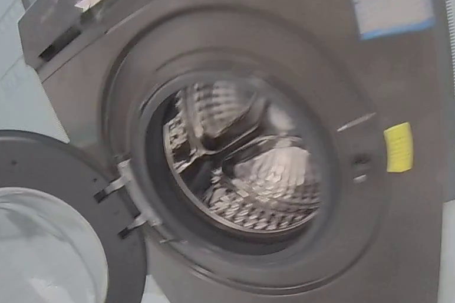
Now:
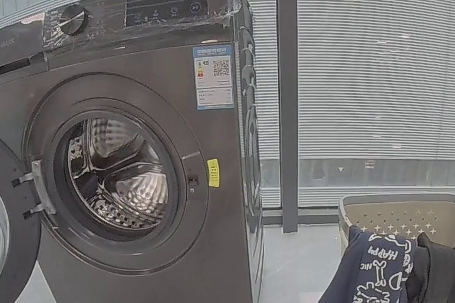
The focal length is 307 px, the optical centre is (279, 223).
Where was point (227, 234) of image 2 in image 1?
[416, 233]
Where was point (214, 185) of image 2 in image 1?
[400, 169]
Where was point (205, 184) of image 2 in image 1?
[384, 168]
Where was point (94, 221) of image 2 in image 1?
[218, 230]
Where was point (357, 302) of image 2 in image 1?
out of view
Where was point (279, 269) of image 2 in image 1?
[447, 254]
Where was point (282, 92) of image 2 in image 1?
hidden
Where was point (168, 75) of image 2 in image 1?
out of view
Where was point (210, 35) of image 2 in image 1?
out of view
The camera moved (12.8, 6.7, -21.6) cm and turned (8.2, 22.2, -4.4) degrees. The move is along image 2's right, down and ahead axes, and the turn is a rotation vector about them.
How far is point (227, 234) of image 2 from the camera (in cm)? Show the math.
Same point in image 1: (416, 233)
Lens distortion: too large to triangulate
Depth ≈ 63.7 cm
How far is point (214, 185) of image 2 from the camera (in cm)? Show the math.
Same point in image 1: (400, 169)
Lens distortion: too large to triangulate
Depth ≈ 58.6 cm
